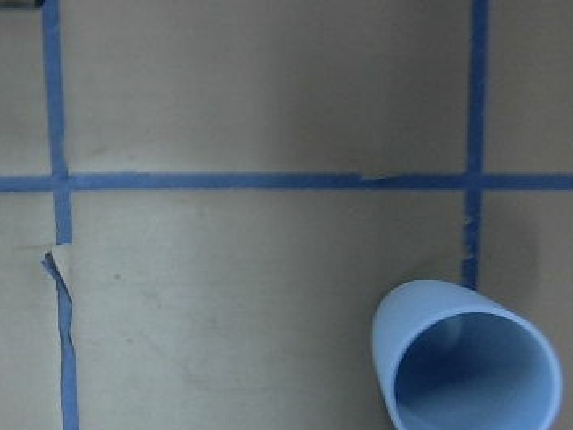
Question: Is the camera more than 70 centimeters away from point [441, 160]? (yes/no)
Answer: no

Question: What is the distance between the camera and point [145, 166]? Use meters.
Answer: 0.423 meters

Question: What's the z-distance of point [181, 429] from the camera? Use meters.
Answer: 0.448 meters

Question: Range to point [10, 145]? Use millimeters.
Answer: 420 millimeters

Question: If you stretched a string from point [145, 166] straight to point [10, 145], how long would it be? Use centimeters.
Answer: 8.0 centimeters

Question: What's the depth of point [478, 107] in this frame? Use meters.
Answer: 0.429 meters

